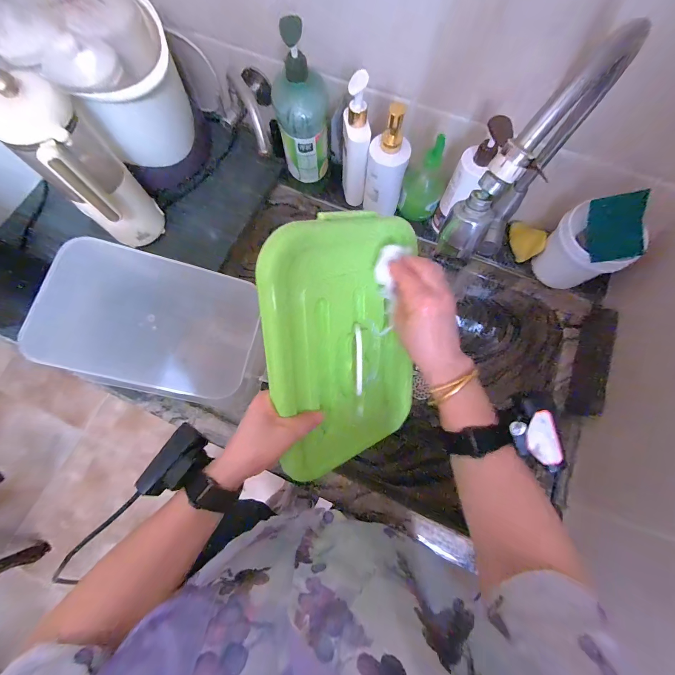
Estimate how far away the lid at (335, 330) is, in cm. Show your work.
Endpoints: (321, 212), (321, 477)
Actual size ≈ 32.8 cm
Size in pixels = 477 - 212 = 265 px
Focal length ≈ 290 px
Distance = focal length · actual size / size in pixels = 290 · 32.8 / 265 = 35.9 cm
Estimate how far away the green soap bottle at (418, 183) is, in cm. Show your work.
Endpoints: (438, 134), (416, 222)
Actual size ≈ 17.6 cm
Size in pixels = √((438 - 416)² + (222 - 134)²) = 91 px
Distance = focal length · actual size / size in pixels = 290 · 17.6 / 91 = 56.1 cm
